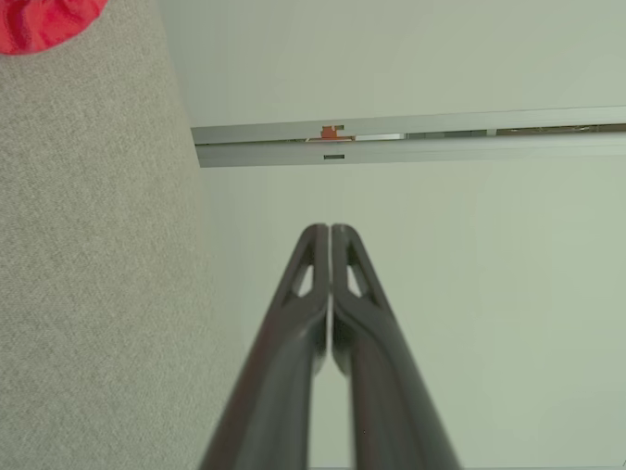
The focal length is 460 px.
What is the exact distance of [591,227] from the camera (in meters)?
0.818

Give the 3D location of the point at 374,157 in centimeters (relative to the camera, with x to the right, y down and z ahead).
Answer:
(10.3, -13.1, 74.9)

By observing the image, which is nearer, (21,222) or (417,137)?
(21,222)

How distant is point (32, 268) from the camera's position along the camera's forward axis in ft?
0.666

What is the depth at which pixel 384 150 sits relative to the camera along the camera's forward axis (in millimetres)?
742

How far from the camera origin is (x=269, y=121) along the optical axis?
2.380ft

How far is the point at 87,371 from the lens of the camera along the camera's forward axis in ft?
0.796

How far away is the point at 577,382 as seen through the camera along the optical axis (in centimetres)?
104.0

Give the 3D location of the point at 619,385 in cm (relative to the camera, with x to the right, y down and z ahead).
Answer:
(70.3, 34.4, 103.4)

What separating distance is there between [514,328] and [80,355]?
0.917 meters

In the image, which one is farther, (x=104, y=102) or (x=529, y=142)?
(x=529, y=142)

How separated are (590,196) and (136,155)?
0.776 meters

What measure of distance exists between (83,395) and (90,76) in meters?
0.172

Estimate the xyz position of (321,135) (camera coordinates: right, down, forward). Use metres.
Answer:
(0.015, -0.164, 0.734)

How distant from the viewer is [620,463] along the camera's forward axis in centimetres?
117.9

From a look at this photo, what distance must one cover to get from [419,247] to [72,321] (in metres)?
0.698

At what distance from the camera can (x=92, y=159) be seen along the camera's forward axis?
9.70 inches

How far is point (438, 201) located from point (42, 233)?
26.82 inches

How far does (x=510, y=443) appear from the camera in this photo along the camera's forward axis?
1146 mm

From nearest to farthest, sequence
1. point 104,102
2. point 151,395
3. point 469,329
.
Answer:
point 104,102 < point 151,395 < point 469,329

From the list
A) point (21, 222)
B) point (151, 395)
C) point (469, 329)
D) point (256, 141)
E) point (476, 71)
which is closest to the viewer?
point (21, 222)

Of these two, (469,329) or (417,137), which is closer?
(417,137)

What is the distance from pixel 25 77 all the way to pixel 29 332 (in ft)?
0.373
